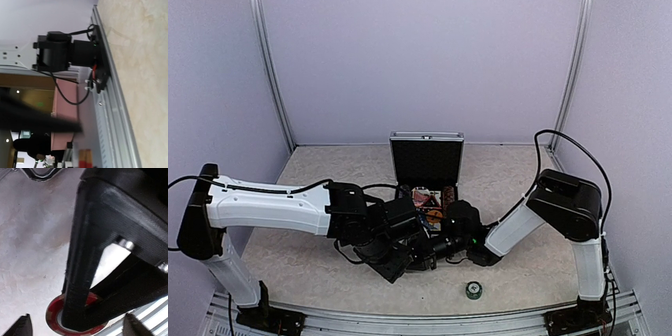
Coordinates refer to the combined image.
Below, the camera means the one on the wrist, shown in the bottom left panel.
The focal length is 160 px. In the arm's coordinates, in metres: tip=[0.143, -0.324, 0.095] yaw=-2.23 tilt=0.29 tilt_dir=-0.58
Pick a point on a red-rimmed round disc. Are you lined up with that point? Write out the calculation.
Red-rimmed round disc: at (53, 315)
Going straight down, the gripper lands at: (77, 323)
Gap right in the picture ~ -0.013 m
Gap up in the picture ~ 0.012 m
Picture right, in the arm's axes = (cos(yaw), sin(yaw)) = (cos(-2.23), sin(-2.23)) = (-0.612, -0.790)
Picture up, in the arm's axes = (-sin(yaw), cos(yaw)) = (0.790, -0.612)
Move = gap right * picture right + gap up * picture up = -0.013 * (-0.612, -0.790) + 0.012 * (0.790, -0.612) = (0.017, 0.003) m
Goal = tip + move = (0.143, -0.324) + (0.017, 0.003) = (0.160, -0.321) m
Length of the move = sqrt(0.017**2 + 0.003**2) = 0.017 m
Lined up (within 0.02 m)? 0.017 < 0.02, so yes
